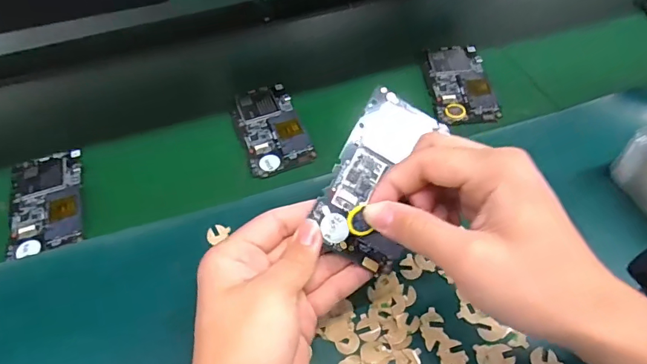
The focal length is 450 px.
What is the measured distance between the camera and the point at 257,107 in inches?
19.07

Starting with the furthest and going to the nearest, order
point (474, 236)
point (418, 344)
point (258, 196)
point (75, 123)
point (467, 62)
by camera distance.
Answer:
point (75, 123)
point (467, 62)
point (258, 196)
point (418, 344)
point (474, 236)

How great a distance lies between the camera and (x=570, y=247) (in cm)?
22.7

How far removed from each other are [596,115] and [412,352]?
0.295 meters

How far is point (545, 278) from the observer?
215 millimetres

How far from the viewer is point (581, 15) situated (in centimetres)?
90.9

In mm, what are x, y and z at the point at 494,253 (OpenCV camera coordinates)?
(84, 35, 218)

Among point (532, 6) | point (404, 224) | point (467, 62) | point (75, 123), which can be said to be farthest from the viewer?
point (532, 6)

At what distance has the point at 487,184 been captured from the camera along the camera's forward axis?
0.745ft

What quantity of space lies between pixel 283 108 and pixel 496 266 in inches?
12.51

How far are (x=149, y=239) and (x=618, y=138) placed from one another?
0.437m

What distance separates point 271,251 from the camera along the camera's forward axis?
282 millimetres

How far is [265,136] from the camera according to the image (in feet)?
1.509

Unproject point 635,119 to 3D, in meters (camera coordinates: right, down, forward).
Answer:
(0.297, -0.060, 0.425)

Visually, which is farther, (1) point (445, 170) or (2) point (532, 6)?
(2) point (532, 6)

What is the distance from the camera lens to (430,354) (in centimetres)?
31.8

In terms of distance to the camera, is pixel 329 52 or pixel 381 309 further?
pixel 329 52

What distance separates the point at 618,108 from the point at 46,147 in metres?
0.731

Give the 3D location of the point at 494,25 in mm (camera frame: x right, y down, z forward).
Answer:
(395, -360, 1029)

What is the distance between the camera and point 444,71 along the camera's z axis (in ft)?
1.653

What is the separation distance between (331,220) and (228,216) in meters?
0.134

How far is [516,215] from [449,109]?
267mm

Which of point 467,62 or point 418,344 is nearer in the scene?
point 418,344
